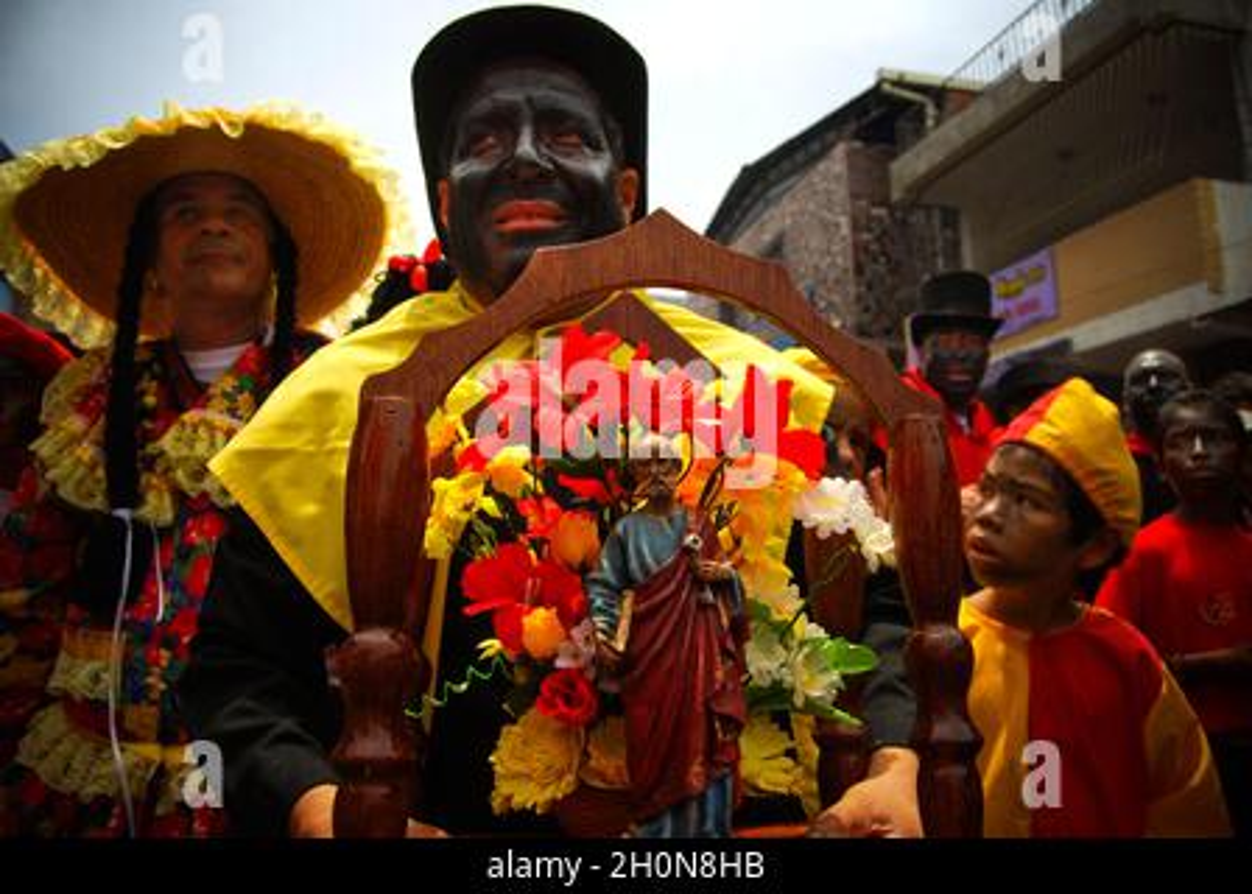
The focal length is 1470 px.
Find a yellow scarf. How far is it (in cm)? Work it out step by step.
Location: (328, 417)
Edge pixels: (222, 479), (764, 345)
Apparent size = √((764 − 222)² + (479 − 345)²) = 558 px
Physical size ≈ 54.9 cm
Depth = focal length × physical size / apparent size = 1470 × 54.9 / 558 = 144.6 cm
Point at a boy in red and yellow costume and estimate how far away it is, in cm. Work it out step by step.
Location: (1068, 649)
Edge pixels: (1035, 403), (1108, 833)
Apparent size = √((1108 − 1035)² + (833 − 403)²) = 436 px
Physical size ≈ 56.5 cm
Depth = focal length × physical size / apparent size = 1470 × 56.5 / 436 = 190.5 cm
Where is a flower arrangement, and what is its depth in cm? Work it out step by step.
Location: (577, 504)
Edge pixels: (599, 336), (627, 783)
Apparent size = √((627 − 599)² + (783 − 336)²) = 448 px
Physical size ≈ 35.8 cm
Depth = focal length × physical size / apparent size = 1470 × 35.8 / 448 = 117.5 cm
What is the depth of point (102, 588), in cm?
186.5
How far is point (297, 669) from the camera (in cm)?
142.7
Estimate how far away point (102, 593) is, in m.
1.865
